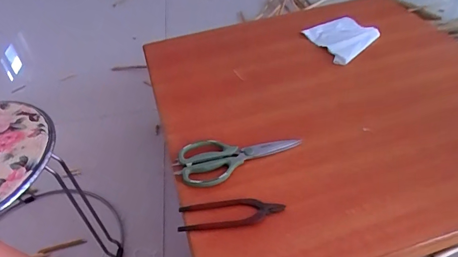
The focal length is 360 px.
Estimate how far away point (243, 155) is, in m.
0.629
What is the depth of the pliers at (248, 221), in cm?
57.1
